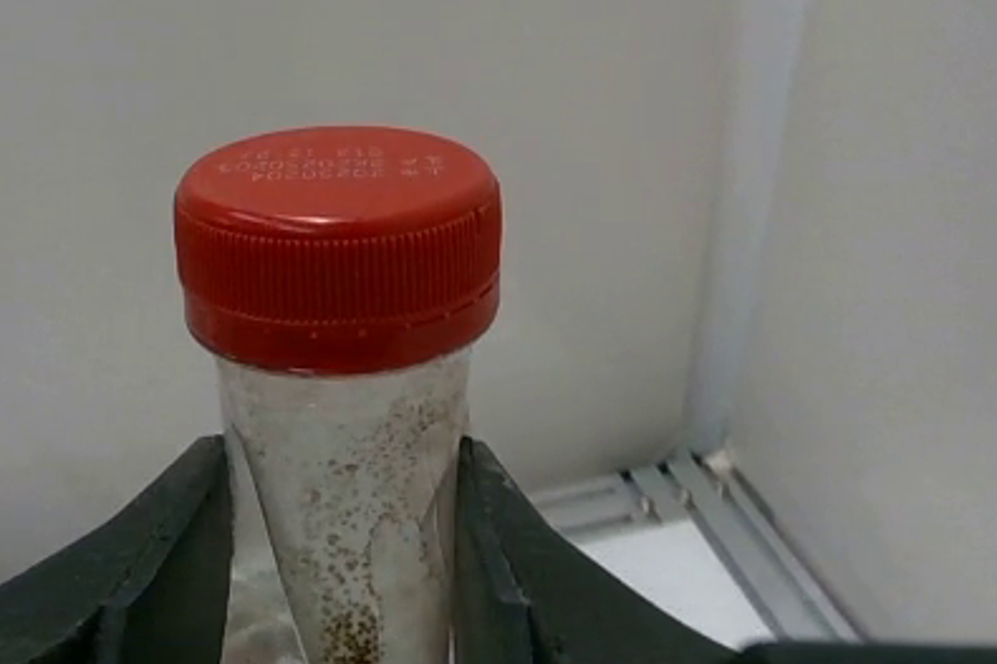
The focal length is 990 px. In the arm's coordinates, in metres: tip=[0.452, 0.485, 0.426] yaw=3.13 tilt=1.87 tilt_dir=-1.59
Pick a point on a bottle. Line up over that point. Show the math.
Bottle: pixel (339, 498)
Spot straight below the gripper: (342, 463)
Error right in the image ~ 0.001 m
Error up in the image ~ -0.023 m
Image right, in the arm's axes = (cos(yaw), sin(yaw)) = (cos(3.13), sin(3.13)) = (-1.000, 0.012)
Image up, in the arm's axes = (-sin(yaw), cos(yaw)) = (-0.012, -1.000)
Move = error right * image right + error up * image up = 0.001 * (-1.000, 0.012) + (-0.023) * (-0.012, -1.000) = (-0.001, 0.023) m
New position = tip + move = (0.452, 0.485) + (-0.001, 0.023) = (0.451, 0.508) m
Length of the move = sqrt((-0.001)**2 + 0.023**2) = 0.023 m
Lined up before the move (within 0.02 m)? 0.023 >= 0.02, so no
